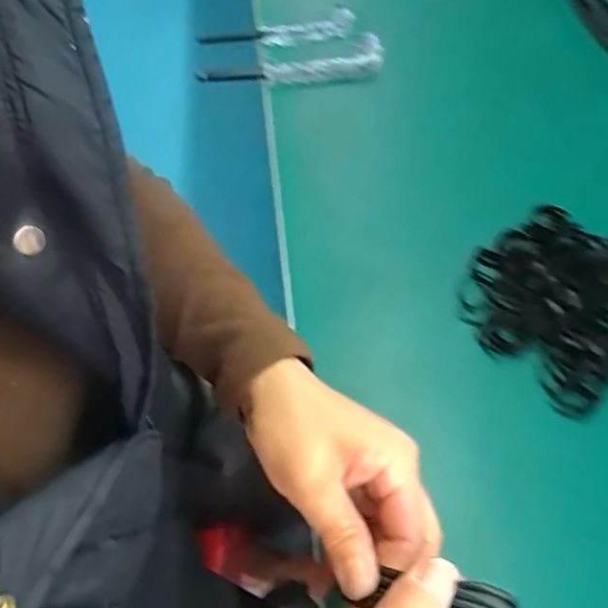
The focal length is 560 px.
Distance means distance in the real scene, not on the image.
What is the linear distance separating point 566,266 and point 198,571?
1.318 ft

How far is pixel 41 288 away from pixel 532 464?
334 mm

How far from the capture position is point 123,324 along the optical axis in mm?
231

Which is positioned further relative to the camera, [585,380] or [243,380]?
[585,380]

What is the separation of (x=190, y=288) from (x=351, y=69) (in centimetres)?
30.8

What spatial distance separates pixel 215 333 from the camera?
0.31m

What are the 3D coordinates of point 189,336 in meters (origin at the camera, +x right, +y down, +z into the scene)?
(-0.067, 0.019, 0.326)

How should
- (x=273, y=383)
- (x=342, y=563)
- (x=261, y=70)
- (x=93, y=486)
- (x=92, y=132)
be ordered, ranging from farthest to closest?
(x=261, y=70) → (x=273, y=383) → (x=342, y=563) → (x=93, y=486) → (x=92, y=132)

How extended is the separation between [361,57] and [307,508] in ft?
1.47

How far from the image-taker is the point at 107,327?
23.0 cm

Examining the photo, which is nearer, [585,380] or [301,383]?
[301,383]

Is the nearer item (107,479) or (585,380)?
(107,479)

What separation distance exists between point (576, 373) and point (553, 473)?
2.68 inches

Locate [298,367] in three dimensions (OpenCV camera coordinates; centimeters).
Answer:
(-0.3, 3.3, 29.5)

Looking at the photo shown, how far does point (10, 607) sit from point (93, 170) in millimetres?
149

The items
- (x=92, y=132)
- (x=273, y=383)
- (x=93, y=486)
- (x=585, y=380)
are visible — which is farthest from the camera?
(x=585, y=380)

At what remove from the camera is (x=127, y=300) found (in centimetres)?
22.6

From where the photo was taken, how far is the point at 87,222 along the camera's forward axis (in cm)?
20.3

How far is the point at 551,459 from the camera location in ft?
1.25

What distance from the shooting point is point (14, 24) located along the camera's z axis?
0.592 feet

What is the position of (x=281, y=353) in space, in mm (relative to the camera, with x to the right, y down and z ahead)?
(-12, 26, 295)

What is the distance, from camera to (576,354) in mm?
378

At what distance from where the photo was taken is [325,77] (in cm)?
53.1
